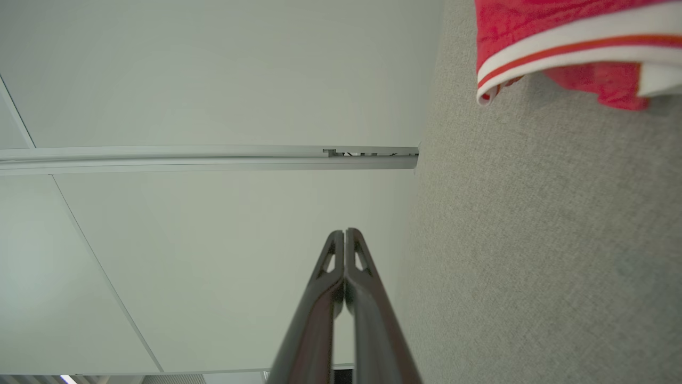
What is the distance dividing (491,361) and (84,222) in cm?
88.3

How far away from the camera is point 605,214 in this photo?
12.4cm

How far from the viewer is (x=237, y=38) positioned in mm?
527

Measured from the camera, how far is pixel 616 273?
11.7 centimetres

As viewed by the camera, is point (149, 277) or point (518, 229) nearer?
point (518, 229)

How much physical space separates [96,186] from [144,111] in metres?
0.233

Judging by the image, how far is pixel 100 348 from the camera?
2.618 feet

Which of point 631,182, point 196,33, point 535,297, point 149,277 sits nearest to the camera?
point 631,182

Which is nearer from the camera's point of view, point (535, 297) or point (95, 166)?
point (535, 297)

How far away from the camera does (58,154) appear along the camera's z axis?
57.8cm

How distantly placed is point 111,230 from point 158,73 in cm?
42.4

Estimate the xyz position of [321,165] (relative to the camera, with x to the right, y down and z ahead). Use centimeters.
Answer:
(-4.5, -6.1, 64.8)

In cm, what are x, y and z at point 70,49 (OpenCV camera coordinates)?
(-54.9, -28.8, 50.5)

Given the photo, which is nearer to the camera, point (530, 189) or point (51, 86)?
point (530, 189)

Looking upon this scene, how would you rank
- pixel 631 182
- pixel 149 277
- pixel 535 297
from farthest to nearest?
pixel 149 277 > pixel 535 297 > pixel 631 182

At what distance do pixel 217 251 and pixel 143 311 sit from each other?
1.041 feet

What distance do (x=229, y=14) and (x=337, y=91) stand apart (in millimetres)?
259

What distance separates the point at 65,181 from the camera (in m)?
0.598

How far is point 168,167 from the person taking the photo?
61.4 centimetres

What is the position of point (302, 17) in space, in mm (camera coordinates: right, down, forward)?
(-73, -349, 523)

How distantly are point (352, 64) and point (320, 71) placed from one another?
71 mm

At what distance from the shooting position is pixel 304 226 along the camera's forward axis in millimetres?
721

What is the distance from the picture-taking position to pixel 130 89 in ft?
1.786
